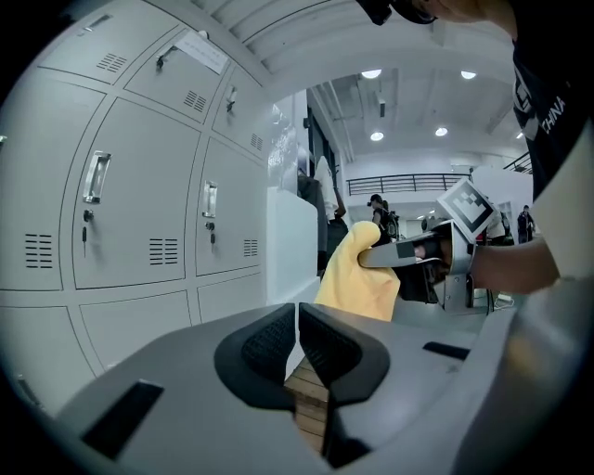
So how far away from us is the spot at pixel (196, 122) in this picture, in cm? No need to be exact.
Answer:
29 cm
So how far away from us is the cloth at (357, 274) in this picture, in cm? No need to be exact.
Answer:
20 cm
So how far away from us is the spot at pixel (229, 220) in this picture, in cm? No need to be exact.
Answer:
43 cm
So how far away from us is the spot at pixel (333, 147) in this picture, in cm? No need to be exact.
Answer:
498 cm
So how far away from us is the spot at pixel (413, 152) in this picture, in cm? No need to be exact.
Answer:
444 cm
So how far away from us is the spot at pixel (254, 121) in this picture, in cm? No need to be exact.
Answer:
51 cm
